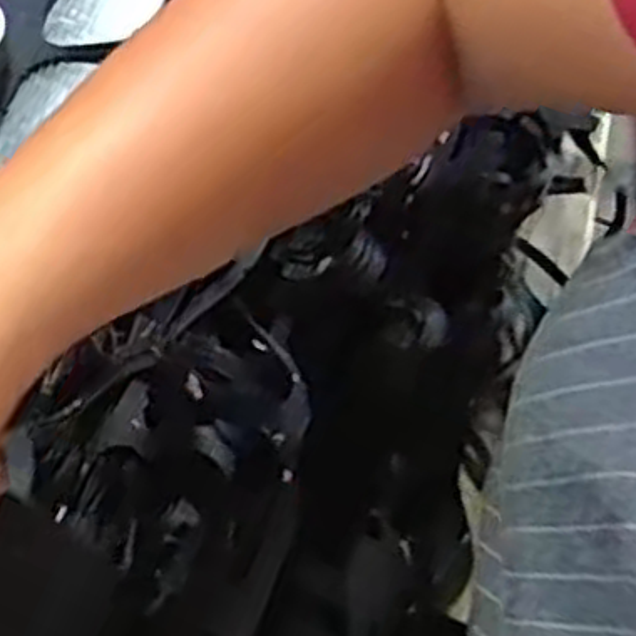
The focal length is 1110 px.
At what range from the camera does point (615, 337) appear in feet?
0.982

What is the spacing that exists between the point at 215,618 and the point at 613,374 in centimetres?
18.0

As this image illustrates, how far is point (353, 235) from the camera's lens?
1.561 feet

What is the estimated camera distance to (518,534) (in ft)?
1.061

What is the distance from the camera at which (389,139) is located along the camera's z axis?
36.6 cm

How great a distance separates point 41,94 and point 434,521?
0.256m

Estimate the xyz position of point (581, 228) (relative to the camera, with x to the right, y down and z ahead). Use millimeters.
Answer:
(112, -40, 502)

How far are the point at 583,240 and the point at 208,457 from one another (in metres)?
0.194

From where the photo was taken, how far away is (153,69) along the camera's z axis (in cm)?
31.5

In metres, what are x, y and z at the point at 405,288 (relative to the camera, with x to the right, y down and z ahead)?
(0.035, -0.013, 0.469)

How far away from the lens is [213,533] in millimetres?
419

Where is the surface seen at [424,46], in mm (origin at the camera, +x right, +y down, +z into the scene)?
(33, -85, 346)

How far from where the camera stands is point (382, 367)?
1.490ft

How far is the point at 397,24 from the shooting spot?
0.335 m

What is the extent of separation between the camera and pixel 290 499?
0.425m
